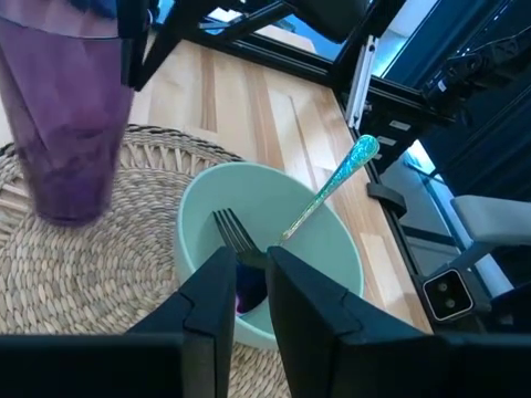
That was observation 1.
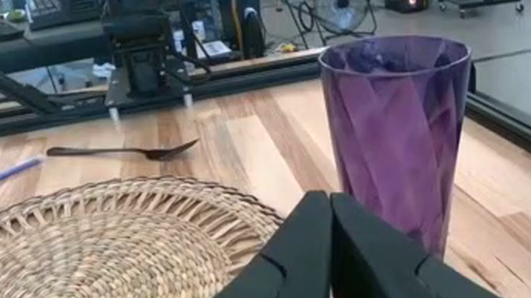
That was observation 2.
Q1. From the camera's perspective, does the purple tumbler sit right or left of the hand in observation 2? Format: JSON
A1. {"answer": "right"}

